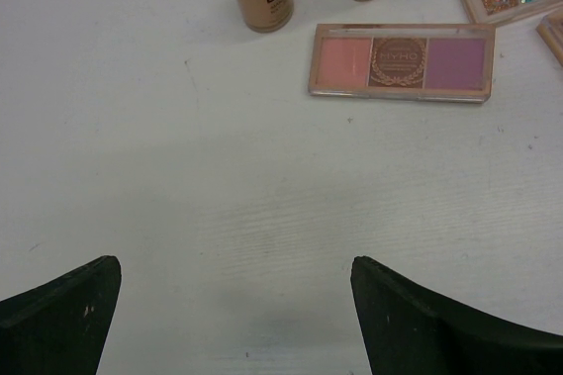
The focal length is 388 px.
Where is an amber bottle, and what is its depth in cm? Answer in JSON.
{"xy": [264, 2], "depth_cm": 23.7}
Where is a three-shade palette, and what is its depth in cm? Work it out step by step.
Location: (402, 61)
Edges: (313, 62), (492, 63)
Size in the image = sqrt((492 - 313)**2 + (63 - 62)**2) = 179 px
Real size ~ 10.4 cm
Distance from the camera = focal length * real size / size in the image = 388 * 10.4 / 179 = 22.5 cm
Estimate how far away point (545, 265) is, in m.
0.205
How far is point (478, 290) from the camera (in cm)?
21.0
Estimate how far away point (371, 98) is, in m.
0.240
